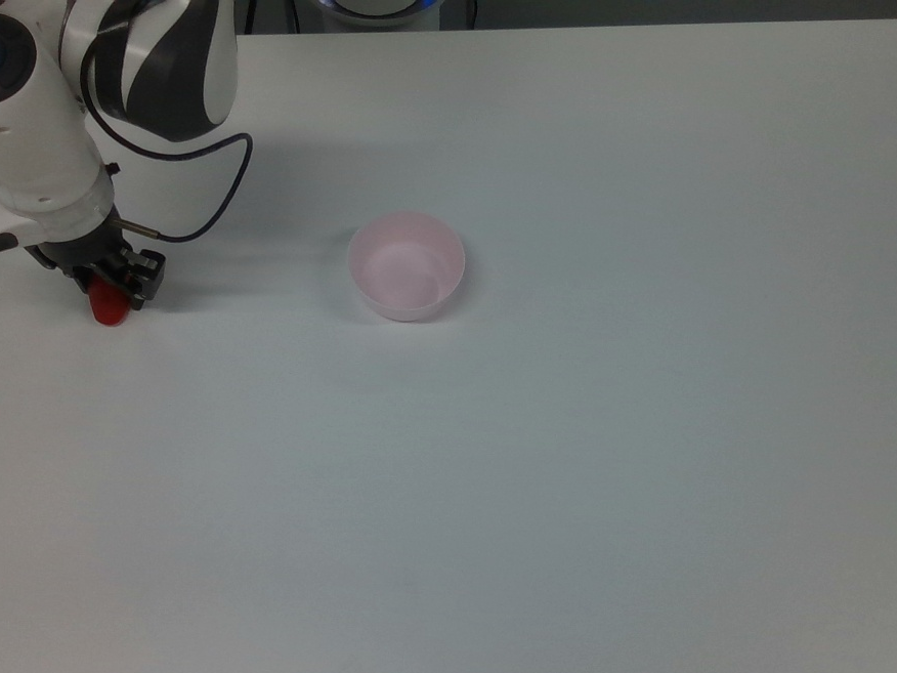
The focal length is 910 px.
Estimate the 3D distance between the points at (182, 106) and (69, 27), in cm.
9.6
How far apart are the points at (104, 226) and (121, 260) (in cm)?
5.1
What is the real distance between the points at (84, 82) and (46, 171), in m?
0.073
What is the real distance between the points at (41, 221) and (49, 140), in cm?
9.6
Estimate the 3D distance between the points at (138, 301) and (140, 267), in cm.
8.4
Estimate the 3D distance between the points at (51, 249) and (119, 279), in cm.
9.0
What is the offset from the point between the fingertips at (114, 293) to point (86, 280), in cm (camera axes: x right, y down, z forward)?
-2.3, -1.2, -1.2
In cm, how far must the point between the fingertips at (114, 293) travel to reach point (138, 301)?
3.7
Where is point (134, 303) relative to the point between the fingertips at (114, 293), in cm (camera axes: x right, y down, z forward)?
2.9, 1.2, -2.2
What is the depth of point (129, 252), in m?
0.840
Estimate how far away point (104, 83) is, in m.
0.675
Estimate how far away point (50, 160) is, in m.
0.662
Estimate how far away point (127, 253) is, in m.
0.839
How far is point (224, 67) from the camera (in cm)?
68.9
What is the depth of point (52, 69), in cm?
62.8
